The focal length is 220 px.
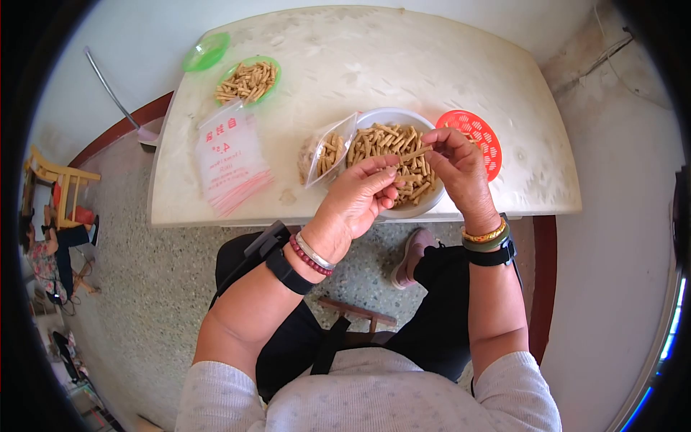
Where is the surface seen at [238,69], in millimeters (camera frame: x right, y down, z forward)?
(-274, -361, 377)

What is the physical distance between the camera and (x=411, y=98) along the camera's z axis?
43.8 centimetres

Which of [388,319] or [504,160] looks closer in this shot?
[504,160]

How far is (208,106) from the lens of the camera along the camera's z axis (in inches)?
15.88

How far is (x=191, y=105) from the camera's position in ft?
1.324

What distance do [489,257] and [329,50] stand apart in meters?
0.574

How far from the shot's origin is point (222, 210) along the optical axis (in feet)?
1.262

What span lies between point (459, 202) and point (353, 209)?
0.129 metres

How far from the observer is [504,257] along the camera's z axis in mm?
242

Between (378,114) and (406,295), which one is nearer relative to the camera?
(378,114)

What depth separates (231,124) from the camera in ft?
1.213

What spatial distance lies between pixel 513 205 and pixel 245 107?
2.098 feet

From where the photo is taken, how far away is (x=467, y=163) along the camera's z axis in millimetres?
231

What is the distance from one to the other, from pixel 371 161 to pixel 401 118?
0.156 m

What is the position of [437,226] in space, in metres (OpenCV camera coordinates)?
(0.350, 0.018, 0.885)

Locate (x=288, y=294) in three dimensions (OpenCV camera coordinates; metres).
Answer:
(-0.079, 0.087, 0.249)

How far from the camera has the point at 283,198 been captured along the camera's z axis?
1.324 feet

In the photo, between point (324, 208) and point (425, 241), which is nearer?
point (324, 208)

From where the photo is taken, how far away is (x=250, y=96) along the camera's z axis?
0.370 m

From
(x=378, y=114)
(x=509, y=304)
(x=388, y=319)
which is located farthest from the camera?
(x=388, y=319)

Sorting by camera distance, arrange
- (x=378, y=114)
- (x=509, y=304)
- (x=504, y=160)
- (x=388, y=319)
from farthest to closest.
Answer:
(x=388, y=319) > (x=504, y=160) > (x=378, y=114) > (x=509, y=304)

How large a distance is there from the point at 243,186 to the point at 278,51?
1.253 ft

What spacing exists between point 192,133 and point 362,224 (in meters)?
0.463
